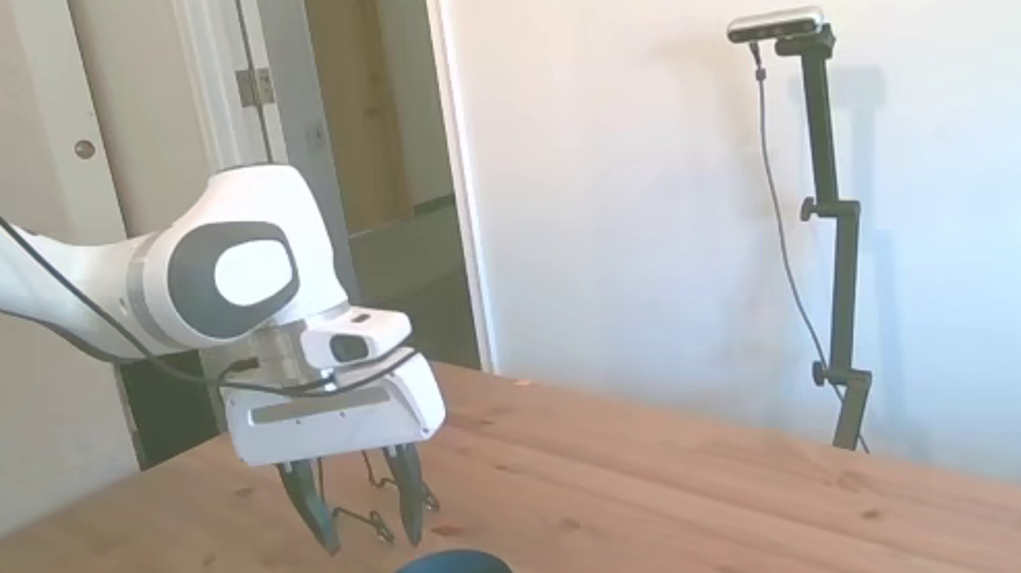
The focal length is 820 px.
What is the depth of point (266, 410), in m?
0.717
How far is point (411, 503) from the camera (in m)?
0.706
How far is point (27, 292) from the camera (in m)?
0.587
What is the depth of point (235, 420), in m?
0.726
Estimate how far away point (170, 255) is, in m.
0.572
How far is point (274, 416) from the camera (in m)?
0.716
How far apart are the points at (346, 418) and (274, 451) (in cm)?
8.4
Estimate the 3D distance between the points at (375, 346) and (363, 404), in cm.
6.3
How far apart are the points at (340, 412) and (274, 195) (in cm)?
19.0
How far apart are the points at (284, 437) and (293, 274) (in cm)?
16.8
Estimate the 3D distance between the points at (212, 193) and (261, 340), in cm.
12.5
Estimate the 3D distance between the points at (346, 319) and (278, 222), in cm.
9.9
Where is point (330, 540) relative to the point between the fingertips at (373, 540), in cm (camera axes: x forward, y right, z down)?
0.5, -4.0, 0.2
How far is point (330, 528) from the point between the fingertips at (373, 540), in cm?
4.3
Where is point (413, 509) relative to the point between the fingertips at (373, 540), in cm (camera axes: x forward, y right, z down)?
-2.4, 3.8, -3.5
